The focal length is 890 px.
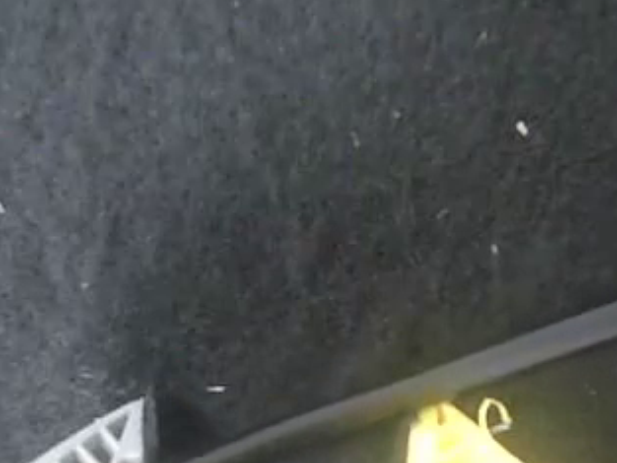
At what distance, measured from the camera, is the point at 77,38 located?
11.1cm

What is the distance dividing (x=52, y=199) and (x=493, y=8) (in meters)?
0.060

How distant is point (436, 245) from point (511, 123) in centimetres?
1.8

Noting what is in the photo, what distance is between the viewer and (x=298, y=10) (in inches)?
4.39

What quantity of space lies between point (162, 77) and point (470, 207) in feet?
0.139

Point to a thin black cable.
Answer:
(523, 351)

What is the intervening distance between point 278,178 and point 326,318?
2.0cm

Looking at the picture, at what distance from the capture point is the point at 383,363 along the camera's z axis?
0.121m

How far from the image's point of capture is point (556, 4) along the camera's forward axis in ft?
0.371

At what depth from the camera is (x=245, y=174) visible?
0.377 ft

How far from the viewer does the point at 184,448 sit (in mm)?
122

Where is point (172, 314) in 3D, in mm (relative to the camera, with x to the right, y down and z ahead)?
(-18, 11, 118)

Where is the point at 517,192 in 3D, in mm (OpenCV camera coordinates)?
(26, -5, 117)

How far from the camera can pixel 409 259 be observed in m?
0.118

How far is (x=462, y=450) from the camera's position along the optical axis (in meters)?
0.108
